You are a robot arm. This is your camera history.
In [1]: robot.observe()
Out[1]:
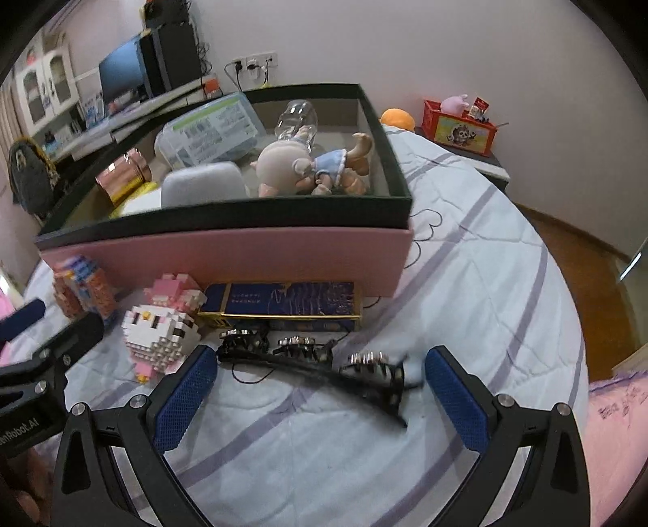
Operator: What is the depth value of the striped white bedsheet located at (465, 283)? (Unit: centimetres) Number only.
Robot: 12.3
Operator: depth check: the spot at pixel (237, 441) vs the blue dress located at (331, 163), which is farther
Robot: blue dress located at (331, 163)
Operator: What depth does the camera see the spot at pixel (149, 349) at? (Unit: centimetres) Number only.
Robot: 8.6
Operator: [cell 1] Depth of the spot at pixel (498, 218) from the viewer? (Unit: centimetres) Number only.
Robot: 15.5
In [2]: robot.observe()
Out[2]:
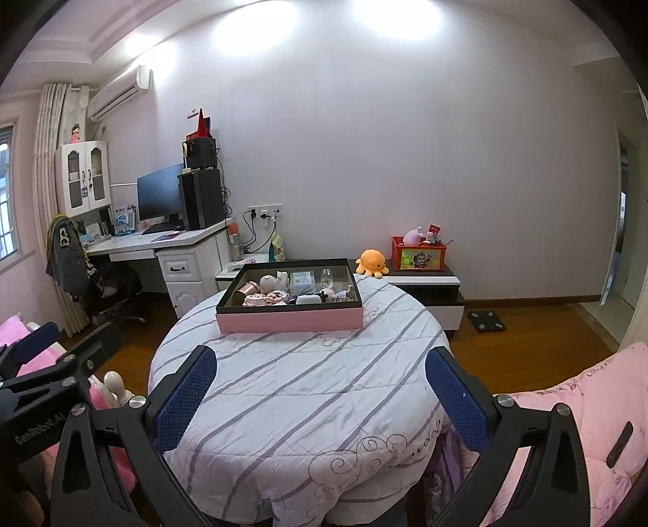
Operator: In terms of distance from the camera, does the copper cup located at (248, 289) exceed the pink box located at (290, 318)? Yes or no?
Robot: Yes.
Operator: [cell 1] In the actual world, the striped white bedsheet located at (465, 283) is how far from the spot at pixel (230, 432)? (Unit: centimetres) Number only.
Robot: 13.9
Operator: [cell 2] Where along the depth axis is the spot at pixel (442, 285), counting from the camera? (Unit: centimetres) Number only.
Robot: 128.4
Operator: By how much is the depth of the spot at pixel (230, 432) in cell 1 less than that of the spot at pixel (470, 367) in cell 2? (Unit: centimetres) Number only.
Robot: 108.3
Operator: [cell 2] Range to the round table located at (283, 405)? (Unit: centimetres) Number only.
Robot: 30.0
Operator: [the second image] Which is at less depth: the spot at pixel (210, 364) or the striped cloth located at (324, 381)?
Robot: spot at pixel (210, 364)
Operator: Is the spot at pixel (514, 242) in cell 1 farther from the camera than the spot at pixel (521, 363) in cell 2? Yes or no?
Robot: No.
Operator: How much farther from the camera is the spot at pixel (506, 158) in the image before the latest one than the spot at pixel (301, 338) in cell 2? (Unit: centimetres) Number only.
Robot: 54.5
